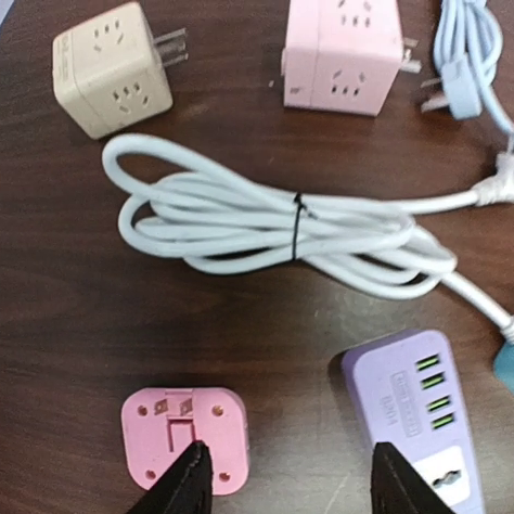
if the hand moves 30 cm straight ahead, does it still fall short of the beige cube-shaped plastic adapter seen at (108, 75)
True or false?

False.

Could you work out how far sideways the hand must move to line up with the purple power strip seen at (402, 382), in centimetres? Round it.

About 5 cm to the right.

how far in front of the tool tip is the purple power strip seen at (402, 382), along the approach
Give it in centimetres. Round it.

Roughly 6 cm ahead of the tips.

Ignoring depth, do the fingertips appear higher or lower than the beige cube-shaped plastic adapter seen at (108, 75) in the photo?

The fingertips are lower in the photo.

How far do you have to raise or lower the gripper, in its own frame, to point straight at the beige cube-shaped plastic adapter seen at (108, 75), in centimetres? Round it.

For the arm to point straight at the beige cube-shaped plastic adapter seen at (108, 75), its up/down shift in gripper coordinates is 12 cm up.

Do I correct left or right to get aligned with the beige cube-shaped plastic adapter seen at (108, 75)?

Confirmed: left.

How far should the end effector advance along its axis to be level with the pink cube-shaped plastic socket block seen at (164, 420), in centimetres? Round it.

Roughly 6 cm ahead of the tips.

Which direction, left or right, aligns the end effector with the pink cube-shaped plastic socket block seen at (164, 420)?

Pretty sure it's left.

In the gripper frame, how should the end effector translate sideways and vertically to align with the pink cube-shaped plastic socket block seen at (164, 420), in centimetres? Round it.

You'd move 6 cm to the left and 5 cm down.

